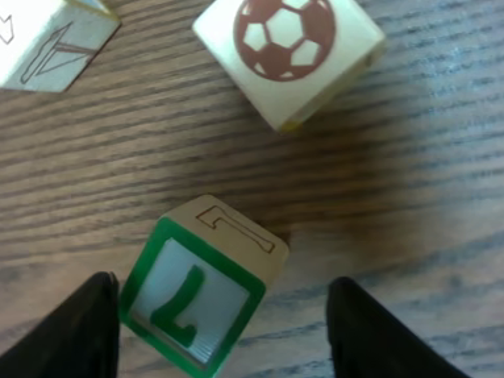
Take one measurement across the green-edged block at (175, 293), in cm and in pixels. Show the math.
Actual size ≈ 2.9 cm
Edges: (135, 266), (239, 336)
Size in pixels = sqrt((239 - 135)^2 + (336 - 266)^2) = 125 px
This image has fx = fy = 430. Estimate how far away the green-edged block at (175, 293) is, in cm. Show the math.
Distance from the camera = focal length * actual size / size in pixels = 430 * 2.9 / 125 = 10.0 cm
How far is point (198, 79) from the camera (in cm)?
12.7
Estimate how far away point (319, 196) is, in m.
0.118
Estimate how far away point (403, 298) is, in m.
0.113
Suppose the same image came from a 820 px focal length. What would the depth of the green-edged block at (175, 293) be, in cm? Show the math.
Distance from the camera = focal length * actual size / size in pixels = 820 * 2.9 / 125 = 19.0 cm
